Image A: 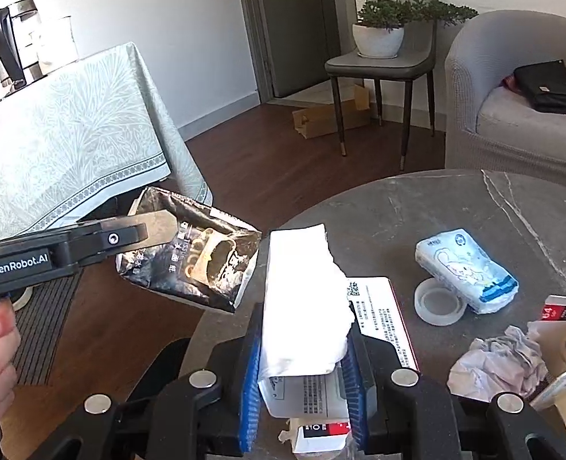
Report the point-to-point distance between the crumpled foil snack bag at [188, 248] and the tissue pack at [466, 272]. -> Roughly 7.3 in
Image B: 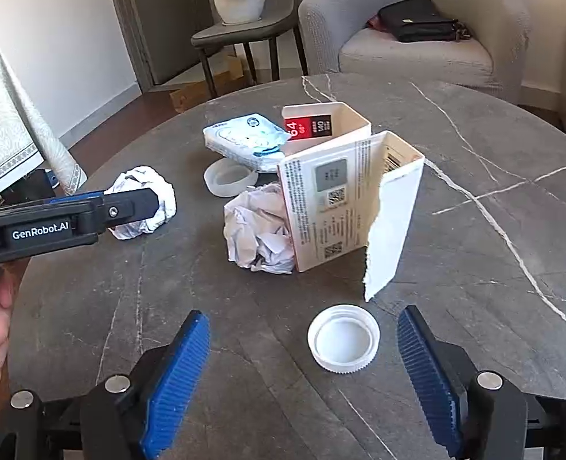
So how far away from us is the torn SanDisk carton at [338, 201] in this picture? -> Roughly 6.3 in
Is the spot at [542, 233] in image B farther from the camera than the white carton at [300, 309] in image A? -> Yes
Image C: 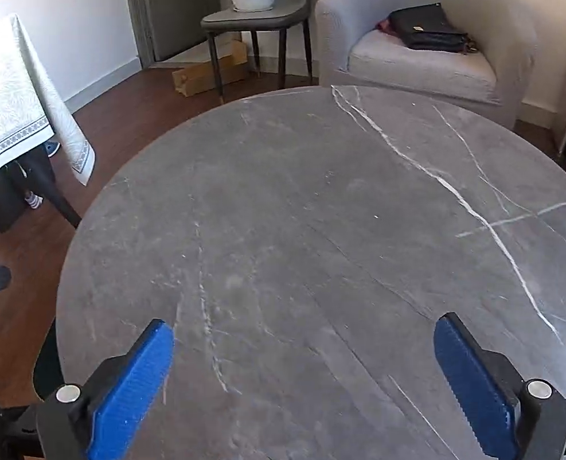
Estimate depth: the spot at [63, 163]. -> Roughly 53.8 in
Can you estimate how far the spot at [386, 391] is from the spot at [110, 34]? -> Roughly 96.3 in
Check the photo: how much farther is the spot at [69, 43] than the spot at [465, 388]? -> Roughly 59.9 in
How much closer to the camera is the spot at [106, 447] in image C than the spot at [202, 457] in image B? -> 2.4 in
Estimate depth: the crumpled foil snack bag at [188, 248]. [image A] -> Roughly 7.4 in
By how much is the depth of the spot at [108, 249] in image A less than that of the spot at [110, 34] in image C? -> 65.9 in
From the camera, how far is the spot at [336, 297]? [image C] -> Roughly 8.4 in
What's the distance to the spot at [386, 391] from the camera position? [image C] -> Roughly 6.6 in
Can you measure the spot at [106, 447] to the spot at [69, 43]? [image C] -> Roughly 90.2 in
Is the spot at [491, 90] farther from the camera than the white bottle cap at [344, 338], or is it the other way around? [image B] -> The spot at [491, 90]
